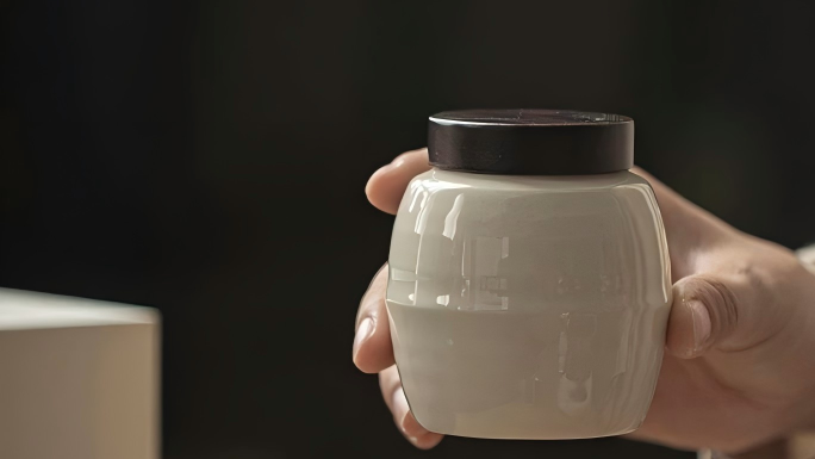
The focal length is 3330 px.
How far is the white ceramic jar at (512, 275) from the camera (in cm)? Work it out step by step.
Endpoints: (529, 110), (529, 440)
True size ≈ 8.2 cm
Apparent size = 440 - 110 = 330 px
Distance = focal length * true size / apparent size = 3330 * 8.2 / 330 = 82.7 cm
